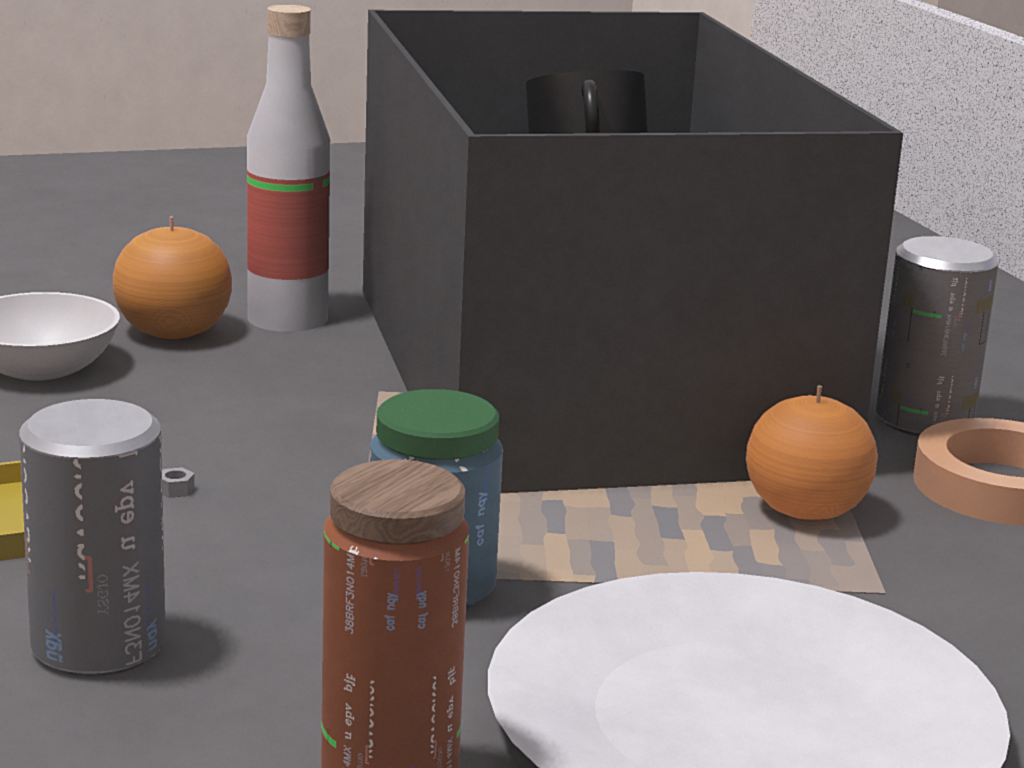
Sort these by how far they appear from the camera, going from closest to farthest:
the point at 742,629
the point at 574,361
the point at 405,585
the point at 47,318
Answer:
the point at 405,585 < the point at 742,629 < the point at 574,361 < the point at 47,318

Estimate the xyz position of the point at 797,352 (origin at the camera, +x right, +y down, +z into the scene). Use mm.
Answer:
(173, -19, 1137)

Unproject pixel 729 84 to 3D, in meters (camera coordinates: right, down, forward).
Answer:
(0.160, -0.220, 1.378)

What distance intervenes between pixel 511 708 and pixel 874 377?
0.563 meters

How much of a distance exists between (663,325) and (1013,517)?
240 mm

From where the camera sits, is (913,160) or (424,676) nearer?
(424,676)

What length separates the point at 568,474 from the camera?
1.134 m

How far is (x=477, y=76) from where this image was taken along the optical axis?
1418 mm

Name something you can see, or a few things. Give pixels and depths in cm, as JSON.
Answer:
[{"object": "can", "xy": [93, 535], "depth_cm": 88.0}, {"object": "bottle", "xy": [288, 186], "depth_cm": 133.6}]

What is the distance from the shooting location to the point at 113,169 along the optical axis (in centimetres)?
176.7

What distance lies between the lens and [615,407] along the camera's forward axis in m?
1.124

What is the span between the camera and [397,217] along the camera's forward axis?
1.289 meters

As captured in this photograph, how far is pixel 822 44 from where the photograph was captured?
1.871 meters

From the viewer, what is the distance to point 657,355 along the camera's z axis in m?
1.117

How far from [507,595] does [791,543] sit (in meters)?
0.181

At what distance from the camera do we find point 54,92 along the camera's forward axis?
3829 mm

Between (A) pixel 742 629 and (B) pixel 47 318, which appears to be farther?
(B) pixel 47 318

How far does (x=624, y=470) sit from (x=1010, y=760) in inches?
13.11
